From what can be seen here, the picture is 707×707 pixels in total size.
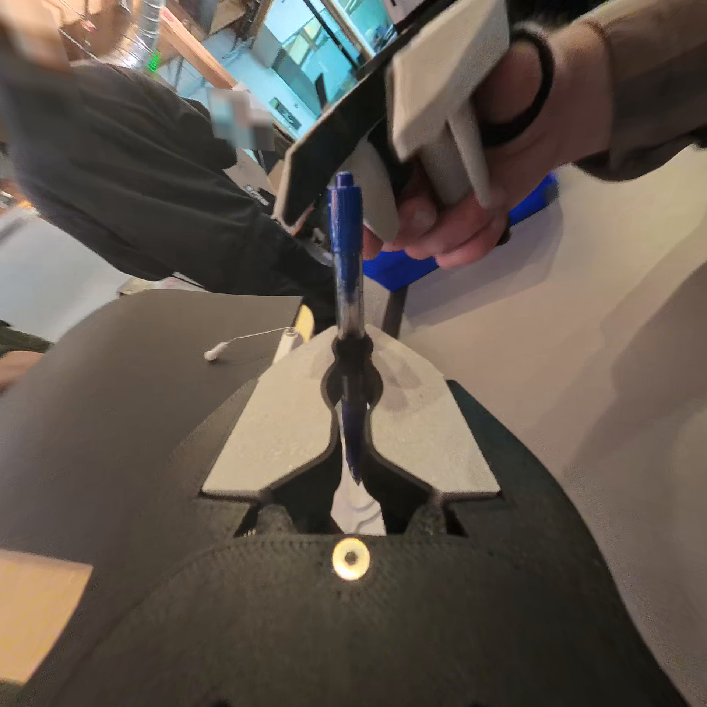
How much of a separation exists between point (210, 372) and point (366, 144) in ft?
0.838

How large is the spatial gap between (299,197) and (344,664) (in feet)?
0.366

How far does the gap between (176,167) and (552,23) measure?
2279 millimetres

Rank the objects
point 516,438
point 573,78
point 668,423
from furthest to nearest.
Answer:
point 668,423 → point 573,78 → point 516,438

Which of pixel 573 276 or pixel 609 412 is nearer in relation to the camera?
pixel 609 412

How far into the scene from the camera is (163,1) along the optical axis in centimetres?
287.9

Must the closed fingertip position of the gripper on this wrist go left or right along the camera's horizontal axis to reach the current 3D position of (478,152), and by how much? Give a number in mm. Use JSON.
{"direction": "right", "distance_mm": 42}

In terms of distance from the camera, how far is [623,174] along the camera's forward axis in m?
0.209

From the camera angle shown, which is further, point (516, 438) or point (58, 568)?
point (58, 568)

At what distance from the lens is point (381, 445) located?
2.87 inches

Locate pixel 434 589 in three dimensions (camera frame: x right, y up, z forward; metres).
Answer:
(0.013, -0.036, 0.046)

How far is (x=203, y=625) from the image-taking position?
4.2cm

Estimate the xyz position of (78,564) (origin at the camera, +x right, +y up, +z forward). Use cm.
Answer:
(-19.1, -14.6, 20.6)

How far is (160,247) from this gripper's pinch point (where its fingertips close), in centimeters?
104.6

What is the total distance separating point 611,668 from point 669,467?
0.222 metres

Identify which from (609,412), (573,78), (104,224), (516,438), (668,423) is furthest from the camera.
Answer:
(104,224)

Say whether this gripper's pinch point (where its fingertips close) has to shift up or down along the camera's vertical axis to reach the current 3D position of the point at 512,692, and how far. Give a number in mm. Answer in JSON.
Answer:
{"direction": "down", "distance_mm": 53}

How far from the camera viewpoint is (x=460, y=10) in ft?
0.259

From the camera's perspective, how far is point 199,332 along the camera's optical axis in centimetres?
34.1

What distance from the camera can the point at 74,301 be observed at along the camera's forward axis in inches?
141.78

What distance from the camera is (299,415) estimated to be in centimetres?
8.1

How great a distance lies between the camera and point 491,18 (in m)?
0.081

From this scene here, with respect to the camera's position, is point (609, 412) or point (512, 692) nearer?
point (512, 692)

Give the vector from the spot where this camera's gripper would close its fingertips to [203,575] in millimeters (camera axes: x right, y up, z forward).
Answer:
(-24, -46, -96)

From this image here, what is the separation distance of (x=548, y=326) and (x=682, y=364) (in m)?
0.100

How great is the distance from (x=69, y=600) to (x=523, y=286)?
0.473 meters

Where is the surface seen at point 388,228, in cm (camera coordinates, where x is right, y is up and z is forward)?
(1.8, 6.3, 14.9)
